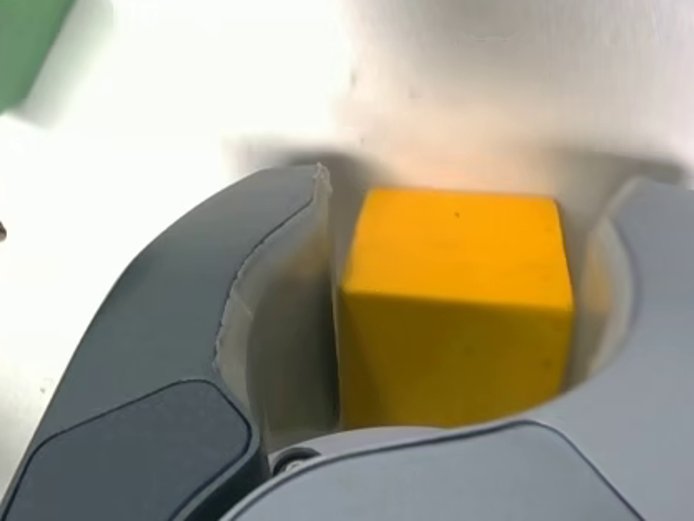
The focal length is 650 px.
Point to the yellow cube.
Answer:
(458, 307)

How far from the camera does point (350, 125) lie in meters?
0.139

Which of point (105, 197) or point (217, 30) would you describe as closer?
point (217, 30)

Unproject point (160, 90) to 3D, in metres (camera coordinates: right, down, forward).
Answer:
(-0.042, -0.038, 0.142)

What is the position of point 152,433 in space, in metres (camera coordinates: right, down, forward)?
(-0.021, 0.018, 0.069)

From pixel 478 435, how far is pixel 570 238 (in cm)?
9.3

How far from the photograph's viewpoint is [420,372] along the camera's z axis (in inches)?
4.72

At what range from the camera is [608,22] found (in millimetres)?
119

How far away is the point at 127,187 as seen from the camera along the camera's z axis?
159 millimetres

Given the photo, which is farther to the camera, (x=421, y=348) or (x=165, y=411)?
(x=421, y=348)

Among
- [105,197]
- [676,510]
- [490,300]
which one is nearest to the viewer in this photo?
[676,510]

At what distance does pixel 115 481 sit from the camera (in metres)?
0.065

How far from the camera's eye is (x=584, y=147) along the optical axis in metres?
0.133

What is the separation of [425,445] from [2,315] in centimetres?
17.4

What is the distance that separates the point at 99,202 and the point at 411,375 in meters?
0.094

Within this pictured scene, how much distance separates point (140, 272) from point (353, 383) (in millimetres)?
49

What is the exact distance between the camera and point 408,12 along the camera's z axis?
0.124 meters

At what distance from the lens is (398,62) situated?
130mm
